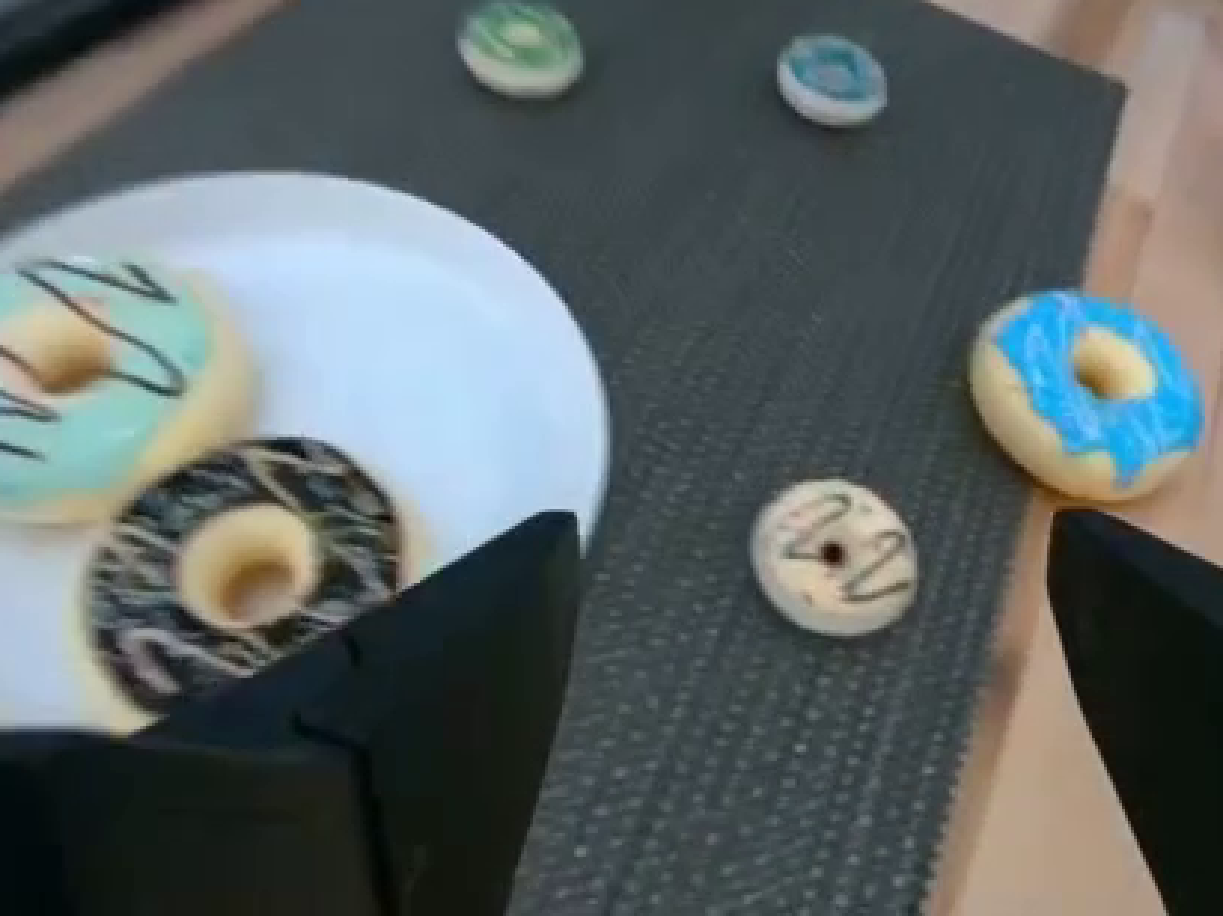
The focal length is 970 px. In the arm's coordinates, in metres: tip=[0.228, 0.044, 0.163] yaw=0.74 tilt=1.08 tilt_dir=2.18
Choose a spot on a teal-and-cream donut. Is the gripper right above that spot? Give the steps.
Teal-and-cream donut: pixel (1081, 382)
Going straight down, the gripper lands at: (622, 905)
Gap right in the image: about 0.144 m
Gap up in the image: about 0.165 m
Image right, in the arm's axes = (cos(yaw), sin(yaw)) = (cos(0.74), sin(0.74)) = (0.738, 0.674)
Image up, in the arm's axes = (-sin(yaw), cos(yaw)) = (-0.674, 0.738)
Move = gap right * image right + gap up * image up = 0.144 * (0.738, 0.674) + 0.165 * (-0.674, 0.738) = (-0.005, 0.219) m
Goal = tip + move = (0.228, 0.044) + (-0.005, 0.219) = (0.223, 0.263) m
Distance to move = sqrt((-0.005)^2 + 0.219^2) = 0.219 m
Lined up (within 0.02 m)? 0.219 >= 0.02, so no
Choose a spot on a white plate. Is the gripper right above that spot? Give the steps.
White plate: pixel (427, 367)
Going straight down, the gripper lands at: (622, 905)
Gap right in the image: about -0.074 m
Gap up in the image: about 0.146 m
Image right, in the arm's axes = (cos(yaw), sin(yaw)) = (cos(0.74), sin(0.74)) = (0.738, 0.674)
Image up, in the arm's axes = (-sin(yaw), cos(yaw)) = (-0.674, 0.738)
Move = gap right * image right + gap up * image up = -0.074 * (0.738, 0.674) + 0.146 * (-0.674, 0.738) = (-0.153, 0.058) m
Goal = tip + move = (0.228, 0.044) + (-0.153, 0.058) = (0.075, 0.102) m
Distance to move = sqrt((-0.153)^2 + 0.058^2) = 0.164 m
Lined up (within 0.02 m)? 0.164 >= 0.02, so no
